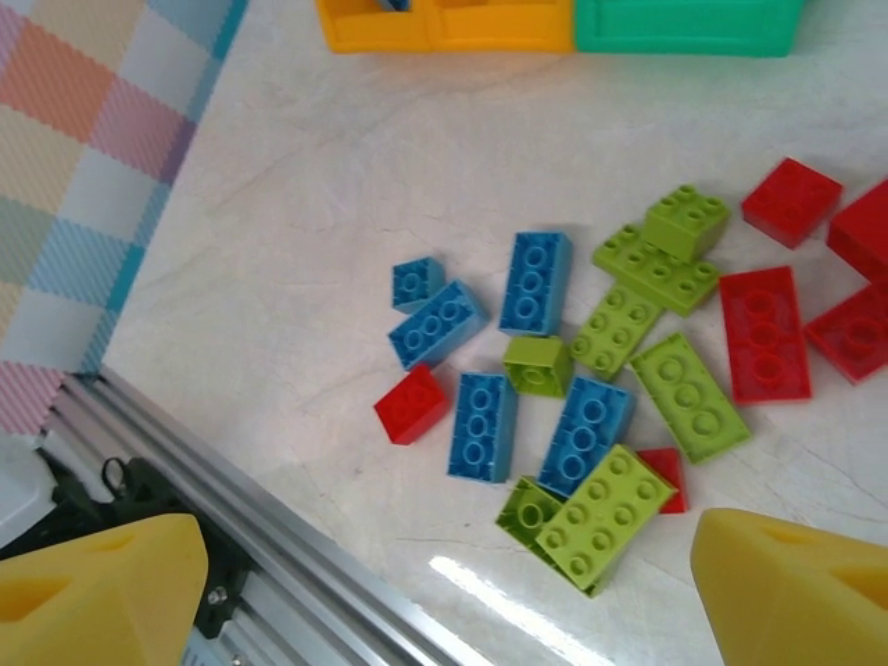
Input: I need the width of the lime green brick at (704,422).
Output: Looks like 3.1 cm.
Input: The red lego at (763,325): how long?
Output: It measures roughly 6.3 cm.
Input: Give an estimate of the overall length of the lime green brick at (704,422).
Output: Somewhere around 6.3 cm.
